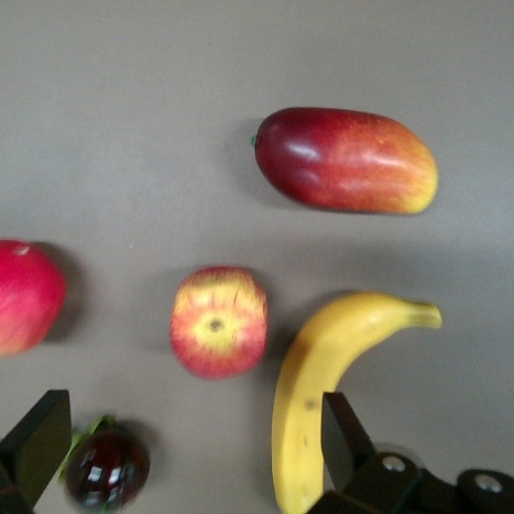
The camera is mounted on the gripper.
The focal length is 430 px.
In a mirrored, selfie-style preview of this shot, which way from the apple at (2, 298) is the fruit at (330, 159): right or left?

left

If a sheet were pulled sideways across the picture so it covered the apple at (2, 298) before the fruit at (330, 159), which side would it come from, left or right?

left

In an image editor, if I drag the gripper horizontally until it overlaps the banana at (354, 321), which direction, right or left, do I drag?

right

